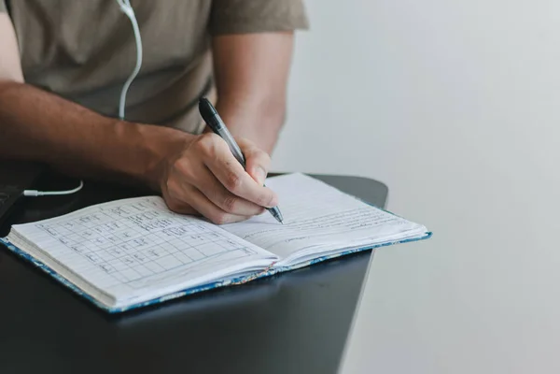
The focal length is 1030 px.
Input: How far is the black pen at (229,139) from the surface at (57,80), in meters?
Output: The distance is about 0.38 m.
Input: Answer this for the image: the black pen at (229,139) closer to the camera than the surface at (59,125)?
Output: Yes.
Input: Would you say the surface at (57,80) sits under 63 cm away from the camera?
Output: No.
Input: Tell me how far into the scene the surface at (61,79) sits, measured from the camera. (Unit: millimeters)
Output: 1217 mm from the camera.
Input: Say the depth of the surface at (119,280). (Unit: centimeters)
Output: Depth: 76 cm.
